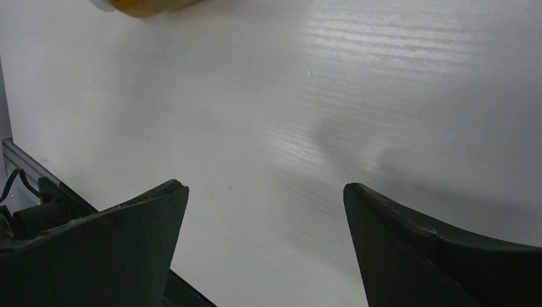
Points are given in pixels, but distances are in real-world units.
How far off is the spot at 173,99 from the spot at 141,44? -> 7.0 cm
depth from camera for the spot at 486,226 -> 15.1 cm
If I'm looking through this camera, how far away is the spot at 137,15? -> 26.9 cm
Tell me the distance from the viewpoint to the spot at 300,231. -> 21.9 cm
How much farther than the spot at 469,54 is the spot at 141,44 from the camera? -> 14.1 cm
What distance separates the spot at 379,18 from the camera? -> 15.9 cm
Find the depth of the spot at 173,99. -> 27.1 cm
